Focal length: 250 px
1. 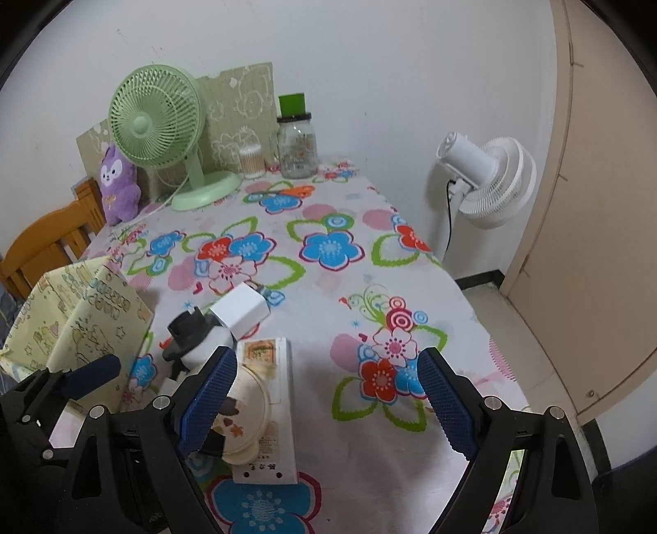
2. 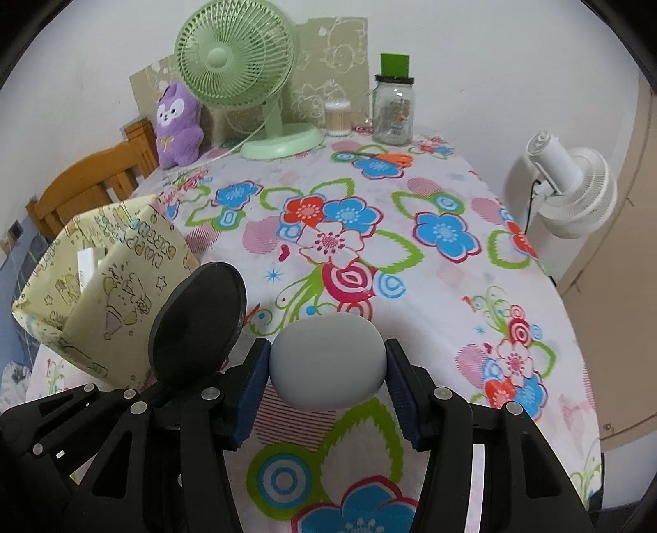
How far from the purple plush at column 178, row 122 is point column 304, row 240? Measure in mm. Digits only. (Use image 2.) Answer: 446
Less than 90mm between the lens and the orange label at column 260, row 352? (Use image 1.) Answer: no
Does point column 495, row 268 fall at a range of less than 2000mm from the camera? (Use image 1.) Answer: yes
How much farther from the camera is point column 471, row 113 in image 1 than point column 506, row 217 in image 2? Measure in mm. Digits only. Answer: 290
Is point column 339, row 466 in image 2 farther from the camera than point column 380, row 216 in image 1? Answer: no
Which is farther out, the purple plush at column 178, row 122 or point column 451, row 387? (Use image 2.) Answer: purple plush at column 178, row 122
